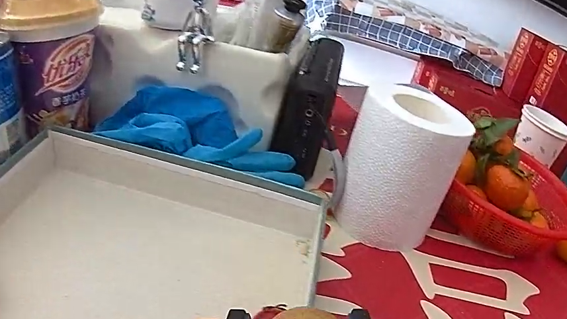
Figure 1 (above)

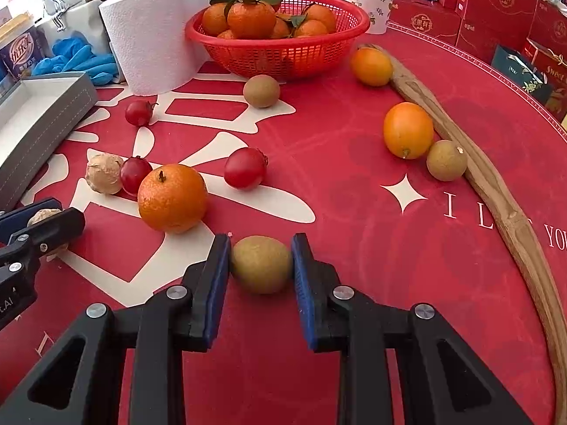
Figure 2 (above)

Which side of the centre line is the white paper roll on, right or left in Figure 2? left
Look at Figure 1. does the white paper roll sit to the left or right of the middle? right
